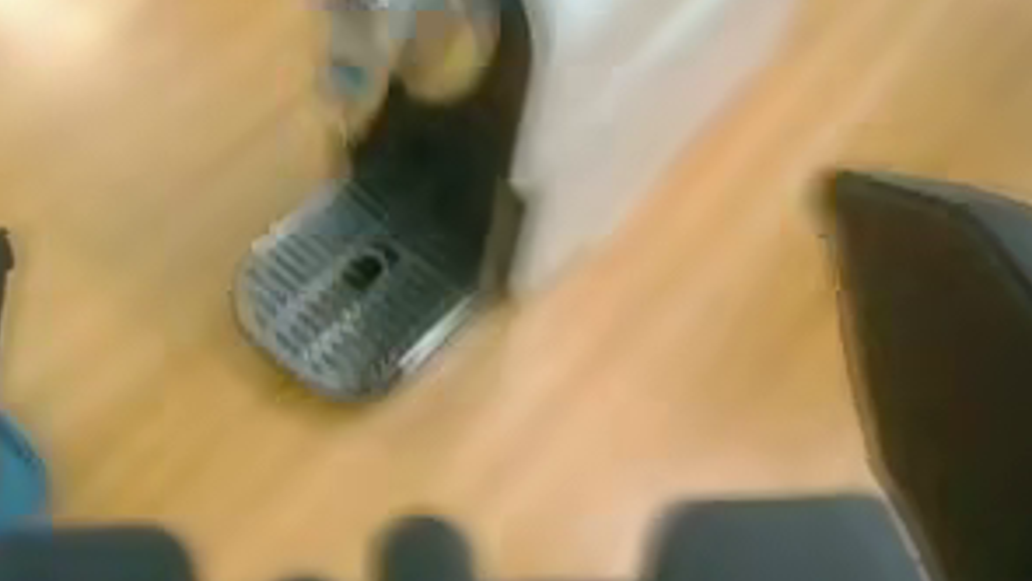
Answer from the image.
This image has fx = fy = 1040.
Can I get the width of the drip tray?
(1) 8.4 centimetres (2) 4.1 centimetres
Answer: (1)
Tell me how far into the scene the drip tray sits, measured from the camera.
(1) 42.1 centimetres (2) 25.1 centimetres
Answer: (1)
